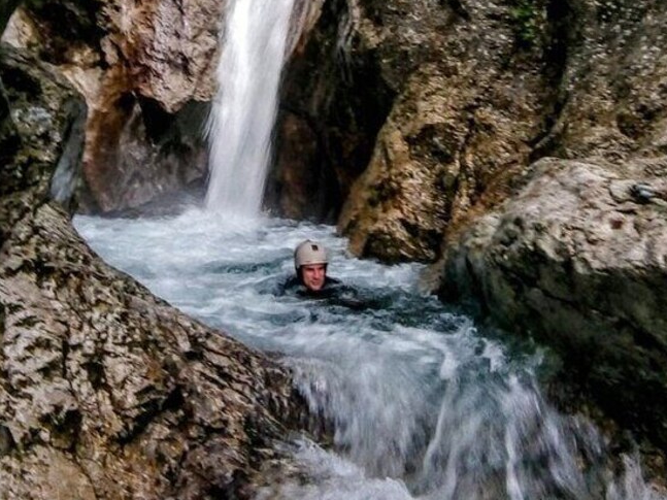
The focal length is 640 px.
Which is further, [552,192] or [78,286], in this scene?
[552,192]

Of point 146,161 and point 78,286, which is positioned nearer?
point 78,286

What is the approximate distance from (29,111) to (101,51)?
25.7 ft

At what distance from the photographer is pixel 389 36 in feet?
31.4

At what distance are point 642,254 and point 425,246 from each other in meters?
4.25

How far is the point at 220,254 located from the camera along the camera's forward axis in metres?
9.40

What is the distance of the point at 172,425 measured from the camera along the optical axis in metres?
3.71

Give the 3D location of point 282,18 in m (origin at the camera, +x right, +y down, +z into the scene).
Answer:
(-1.09, -4.99, 13.86)

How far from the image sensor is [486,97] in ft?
28.6

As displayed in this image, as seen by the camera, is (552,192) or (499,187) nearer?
(552,192)

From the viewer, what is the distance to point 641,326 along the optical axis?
162 inches

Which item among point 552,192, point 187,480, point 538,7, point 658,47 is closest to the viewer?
point 187,480

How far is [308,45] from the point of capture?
37.7 ft

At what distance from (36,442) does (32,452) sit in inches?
2.2

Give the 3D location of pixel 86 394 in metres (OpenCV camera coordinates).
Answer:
(-1.37, 0.80, 3.48)

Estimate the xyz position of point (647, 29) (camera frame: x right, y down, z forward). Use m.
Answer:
(3.41, -2.39, 7.09)

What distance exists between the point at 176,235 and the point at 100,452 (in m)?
7.58

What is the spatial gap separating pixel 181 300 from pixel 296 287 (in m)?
1.32

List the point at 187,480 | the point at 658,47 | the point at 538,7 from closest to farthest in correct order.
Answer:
1. the point at 187,480
2. the point at 658,47
3. the point at 538,7

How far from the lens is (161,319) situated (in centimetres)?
430

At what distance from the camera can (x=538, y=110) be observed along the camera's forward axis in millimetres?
8391

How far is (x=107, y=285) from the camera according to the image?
4159mm

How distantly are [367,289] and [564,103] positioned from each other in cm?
324
